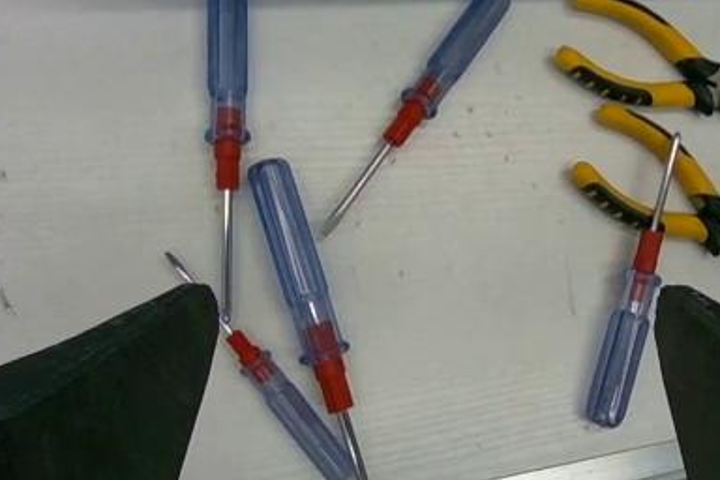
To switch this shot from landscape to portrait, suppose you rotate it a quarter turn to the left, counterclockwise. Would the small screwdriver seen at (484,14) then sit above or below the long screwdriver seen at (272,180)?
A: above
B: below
A
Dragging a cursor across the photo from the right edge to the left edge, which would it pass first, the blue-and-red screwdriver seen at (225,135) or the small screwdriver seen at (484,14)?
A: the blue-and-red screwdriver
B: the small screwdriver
B
